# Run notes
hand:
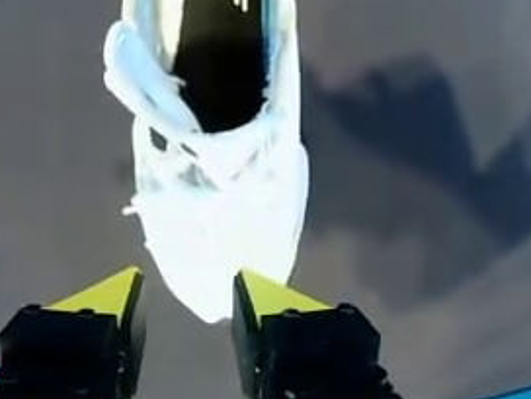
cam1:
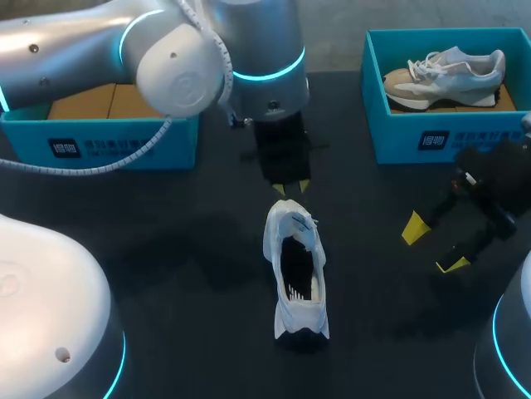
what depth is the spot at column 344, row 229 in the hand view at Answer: About 292 mm.
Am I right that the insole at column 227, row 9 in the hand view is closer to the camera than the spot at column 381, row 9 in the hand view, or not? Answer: yes
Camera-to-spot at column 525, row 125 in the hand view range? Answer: Roughly 280 mm.
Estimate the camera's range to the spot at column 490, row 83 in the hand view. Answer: The depth is 272 mm.
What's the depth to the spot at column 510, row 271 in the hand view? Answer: 306 mm from the camera.
